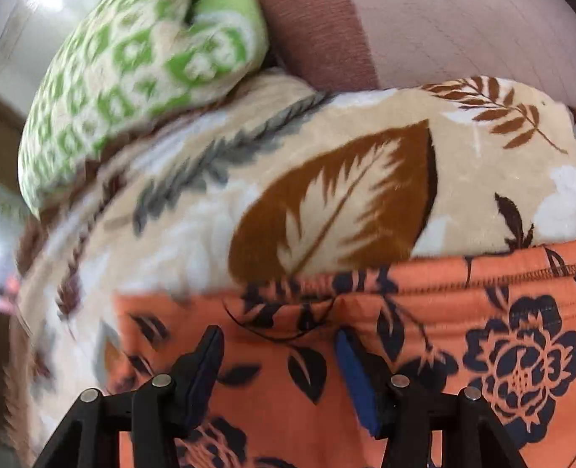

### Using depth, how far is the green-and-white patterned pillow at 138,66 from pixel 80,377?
0.303m

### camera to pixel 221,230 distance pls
0.182m

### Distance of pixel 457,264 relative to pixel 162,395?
0.145m

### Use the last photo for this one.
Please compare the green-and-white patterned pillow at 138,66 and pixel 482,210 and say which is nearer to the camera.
pixel 482,210

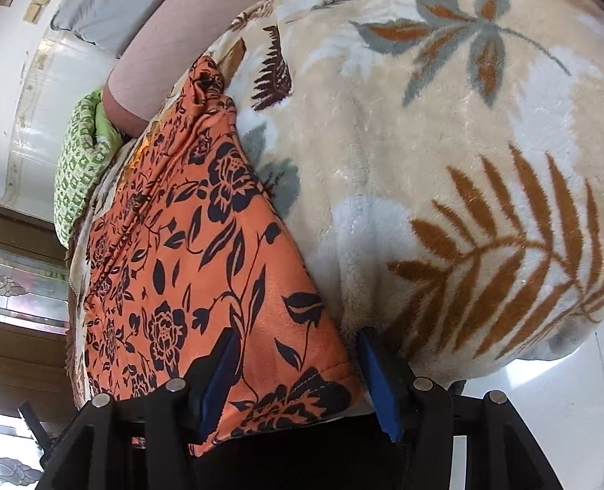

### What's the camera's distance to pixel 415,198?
0.120m

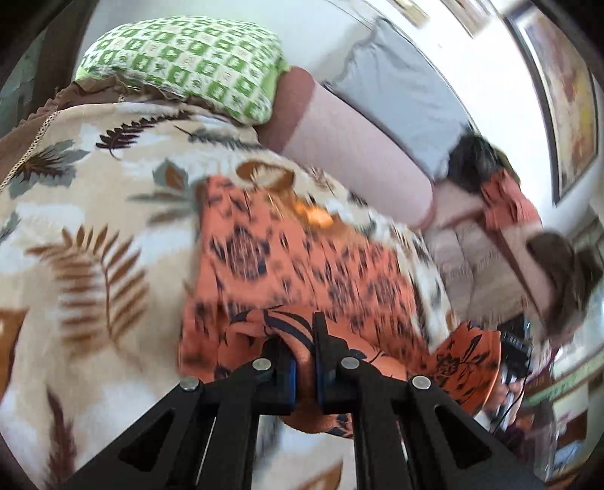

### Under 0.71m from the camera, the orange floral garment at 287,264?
yes

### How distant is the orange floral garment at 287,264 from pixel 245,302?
0.097m

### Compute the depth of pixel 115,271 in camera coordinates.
0.183m

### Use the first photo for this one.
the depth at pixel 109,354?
0.165m

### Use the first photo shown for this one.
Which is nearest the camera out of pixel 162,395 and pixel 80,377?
pixel 162,395

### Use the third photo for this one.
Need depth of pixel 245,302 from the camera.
0.248m

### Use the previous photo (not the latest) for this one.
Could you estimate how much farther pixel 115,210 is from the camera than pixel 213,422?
0.362m

